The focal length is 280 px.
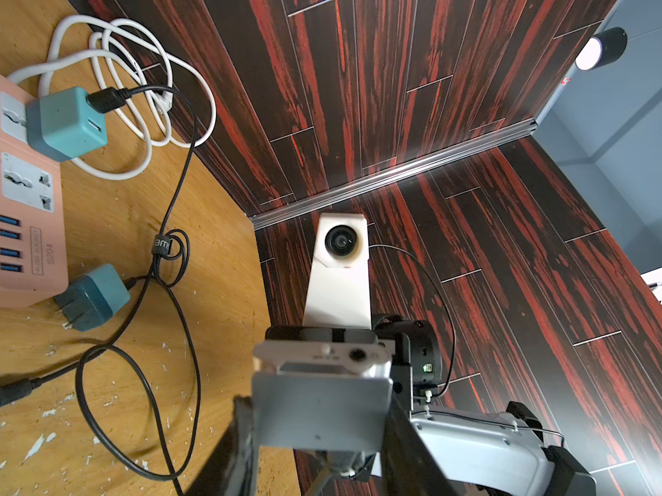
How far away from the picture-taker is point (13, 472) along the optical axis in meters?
0.161

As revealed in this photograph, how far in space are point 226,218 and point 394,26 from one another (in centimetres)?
49.3

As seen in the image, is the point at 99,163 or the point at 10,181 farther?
the point at 99,163

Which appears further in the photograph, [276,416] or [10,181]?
[10,181]

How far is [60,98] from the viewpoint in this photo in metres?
0.208

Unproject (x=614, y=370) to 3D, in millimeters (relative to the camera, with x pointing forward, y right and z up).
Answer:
(675, 646, -263)

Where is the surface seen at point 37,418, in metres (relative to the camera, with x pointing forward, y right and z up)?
(0.181, -0.207, -0.112)

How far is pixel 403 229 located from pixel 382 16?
507 millimetres

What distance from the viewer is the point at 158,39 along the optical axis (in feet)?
1.340

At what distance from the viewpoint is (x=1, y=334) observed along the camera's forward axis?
0.575ft

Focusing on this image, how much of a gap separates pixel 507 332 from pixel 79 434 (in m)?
0.827

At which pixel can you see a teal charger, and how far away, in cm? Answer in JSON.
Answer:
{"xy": [66, 122], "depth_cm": 20.4}

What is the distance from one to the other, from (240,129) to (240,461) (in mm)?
626

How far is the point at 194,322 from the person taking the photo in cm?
39.9

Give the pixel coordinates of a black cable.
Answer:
(182, 172)

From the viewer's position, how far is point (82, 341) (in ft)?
0.748

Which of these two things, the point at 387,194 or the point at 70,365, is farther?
the point at 387,194

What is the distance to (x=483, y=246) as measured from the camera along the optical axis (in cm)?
81.4

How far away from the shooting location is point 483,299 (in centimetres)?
76.2
